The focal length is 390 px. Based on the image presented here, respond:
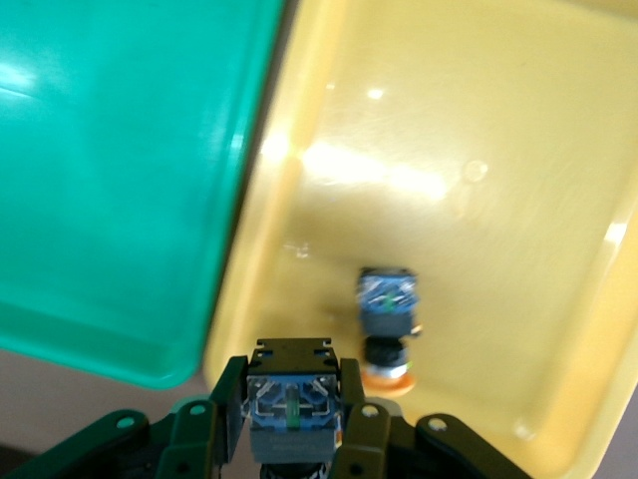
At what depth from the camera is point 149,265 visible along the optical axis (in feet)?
0.883

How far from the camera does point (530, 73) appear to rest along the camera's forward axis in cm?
24.2

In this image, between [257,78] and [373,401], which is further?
[257,78]

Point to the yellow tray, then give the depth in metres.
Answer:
(478, 131), 0.249 metres

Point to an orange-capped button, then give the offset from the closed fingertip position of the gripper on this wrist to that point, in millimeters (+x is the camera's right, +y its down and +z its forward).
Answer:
[388, 323], offset (52, -8, 77)

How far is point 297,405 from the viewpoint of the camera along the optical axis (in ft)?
0.460

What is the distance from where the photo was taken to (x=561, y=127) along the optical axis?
246mm

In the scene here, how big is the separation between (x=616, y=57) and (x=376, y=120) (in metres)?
0.153

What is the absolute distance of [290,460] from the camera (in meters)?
0.142

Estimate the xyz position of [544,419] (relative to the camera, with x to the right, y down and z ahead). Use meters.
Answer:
(0.159, 0.127, 0.272)

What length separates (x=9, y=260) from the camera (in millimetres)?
271

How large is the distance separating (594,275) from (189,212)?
278mm

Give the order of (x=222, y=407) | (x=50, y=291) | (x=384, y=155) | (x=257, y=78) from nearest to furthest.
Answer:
(x=222, y=407), (x=257, y=78), (x=384, y=155), (x=50, y=291)

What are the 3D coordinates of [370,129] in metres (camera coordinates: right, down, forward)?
(0.032, -0.073, 0.251)

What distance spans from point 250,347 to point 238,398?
5.30 inches

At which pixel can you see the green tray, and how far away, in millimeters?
(111, 180), 261 millimeters

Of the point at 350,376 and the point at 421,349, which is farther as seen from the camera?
the point at 421,349

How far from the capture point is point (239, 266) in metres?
0.243

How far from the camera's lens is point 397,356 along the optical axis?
242 millimetres

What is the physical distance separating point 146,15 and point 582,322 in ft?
1.165
